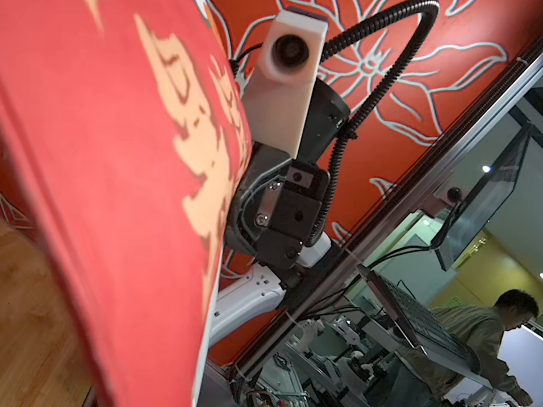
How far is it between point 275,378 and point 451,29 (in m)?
0.84

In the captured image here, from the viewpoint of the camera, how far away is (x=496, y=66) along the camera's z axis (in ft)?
2.67

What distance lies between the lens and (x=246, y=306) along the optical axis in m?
0.59

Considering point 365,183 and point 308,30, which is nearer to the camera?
point 308,30

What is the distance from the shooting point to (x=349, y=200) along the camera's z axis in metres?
0.82

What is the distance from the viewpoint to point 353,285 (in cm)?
83.6

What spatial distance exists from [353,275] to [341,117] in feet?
1.94

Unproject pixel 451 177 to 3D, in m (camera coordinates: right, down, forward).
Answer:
(0.321, -0.041, 0.825)

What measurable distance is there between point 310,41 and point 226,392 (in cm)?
72.5

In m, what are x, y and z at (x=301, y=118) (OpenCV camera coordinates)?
(0.016, -0.049, 0.256)

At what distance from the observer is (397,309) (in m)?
0.71

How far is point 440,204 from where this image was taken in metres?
0.82

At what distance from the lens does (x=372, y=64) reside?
2.554ft

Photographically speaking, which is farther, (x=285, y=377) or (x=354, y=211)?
(x=285, y=377)

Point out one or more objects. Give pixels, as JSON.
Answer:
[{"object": "red bag", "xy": [97, 141]}]

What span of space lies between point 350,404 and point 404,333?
0.81 m

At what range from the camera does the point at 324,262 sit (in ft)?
2.71
